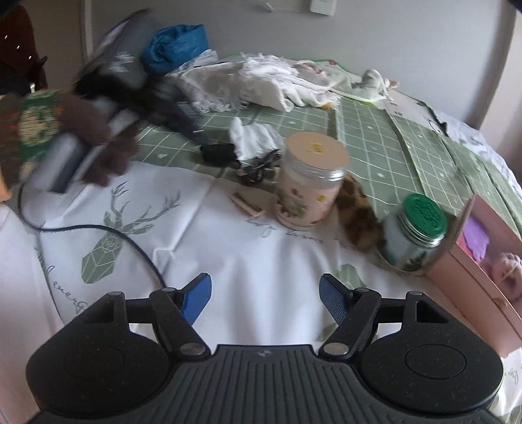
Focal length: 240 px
need width of the pink lidded jar
Answer in metres.
about 0.070 m
What's the real length of the pink lidded jar, longest dimension? Answer in metres.
about 0.116 m
How far do you reckon the pink box located at (457, 270) is from the white deer-print sheet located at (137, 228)? Answer in metres.
about 0.389 m
